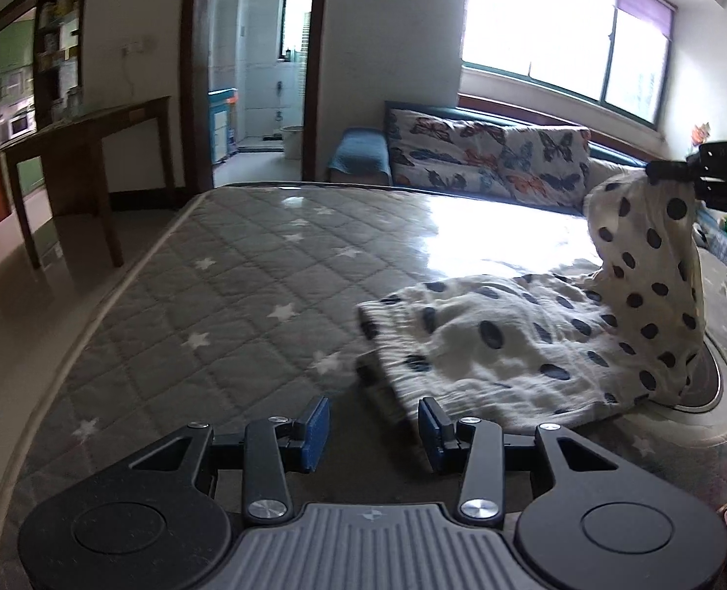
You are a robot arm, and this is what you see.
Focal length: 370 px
Where in the image do you see a grey star-quilted table cover, and how far from the camera (in cm)?
=> column 235, row 285, 33 cm
Depth estimate for the wooden side table seen at column 83, row 168, please.
=> roughly 193 cm
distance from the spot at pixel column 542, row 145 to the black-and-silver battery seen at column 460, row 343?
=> I can't spot any black-and-silver battery.
